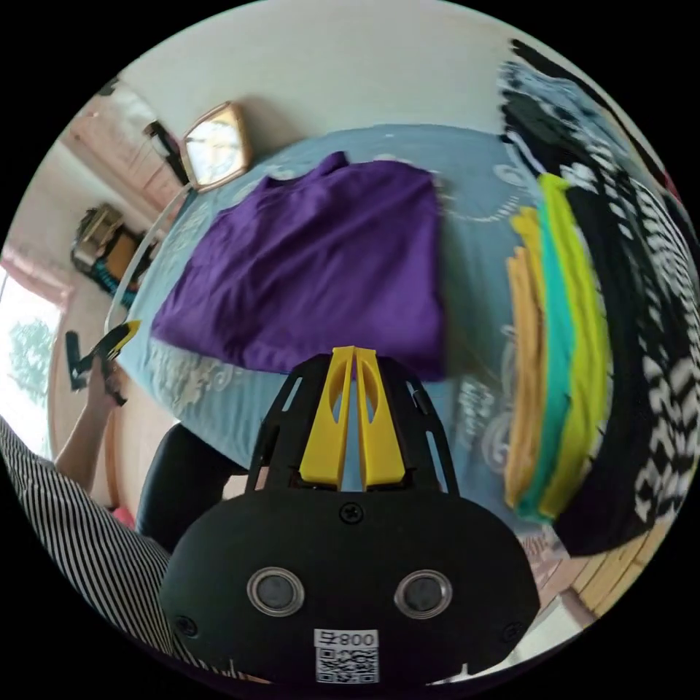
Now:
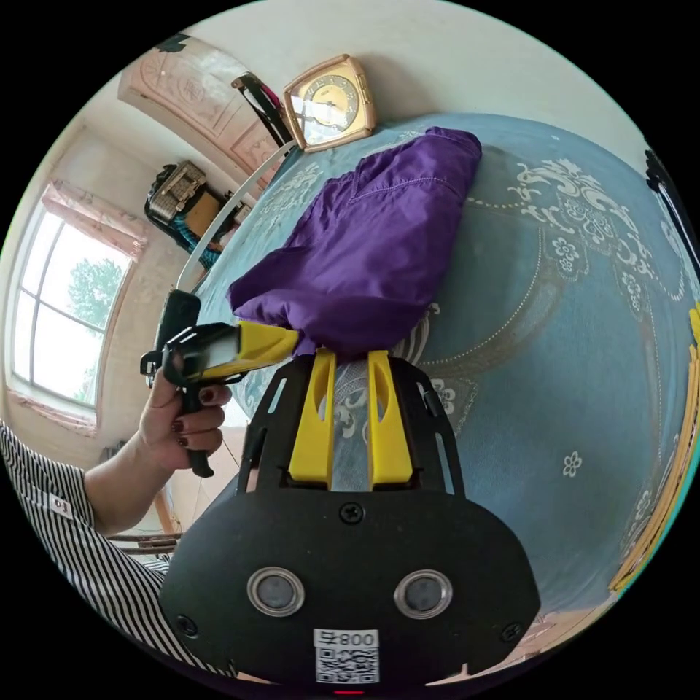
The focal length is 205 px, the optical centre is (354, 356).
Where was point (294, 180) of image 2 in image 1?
[190, 221]
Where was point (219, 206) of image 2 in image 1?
[135, 246]
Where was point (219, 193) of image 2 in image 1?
[134, 233]
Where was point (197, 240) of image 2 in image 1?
[117, 283]
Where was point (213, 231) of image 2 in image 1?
[131, 271]
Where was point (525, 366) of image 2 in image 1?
[292, 314]
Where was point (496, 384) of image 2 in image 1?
[276, 330]
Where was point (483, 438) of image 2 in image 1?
[270, 364]
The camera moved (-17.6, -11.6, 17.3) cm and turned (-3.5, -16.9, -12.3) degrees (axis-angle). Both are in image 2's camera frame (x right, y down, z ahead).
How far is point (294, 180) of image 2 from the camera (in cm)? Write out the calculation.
Match in image 1: (190, 221)
Lens distortion: too large to triangulate
Estimated depth: about 65.9 cm
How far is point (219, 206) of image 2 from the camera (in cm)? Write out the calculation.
Match in image 1: (135, 246)
Lens distortion: too large to triangulate
Estimated depth: about 170.5 cm
